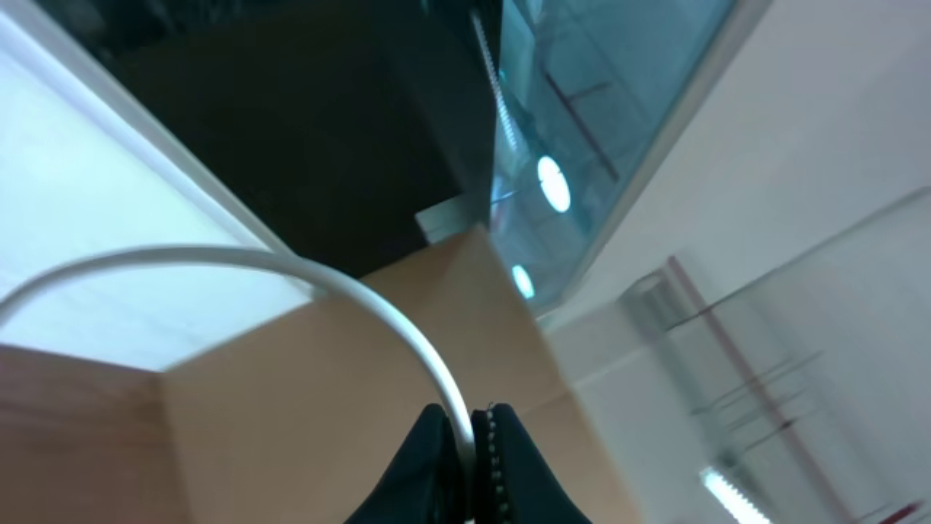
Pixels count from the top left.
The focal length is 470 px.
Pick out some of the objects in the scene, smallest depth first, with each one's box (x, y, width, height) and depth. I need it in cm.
- white panel: [0, 52, 305, 318], 49.0 cm
- brown board: [0, 345, 191, 179], 72.5 cm
- white panel: [551, 0, 380, 325], 122.2 cm
- white panel: [751, 194, 180, 311], 228.4 cm
- white panel: [576, 351, 156, 173], 336.0 cm
- white panel: [546, 304, 97, 82], 353.8 cm

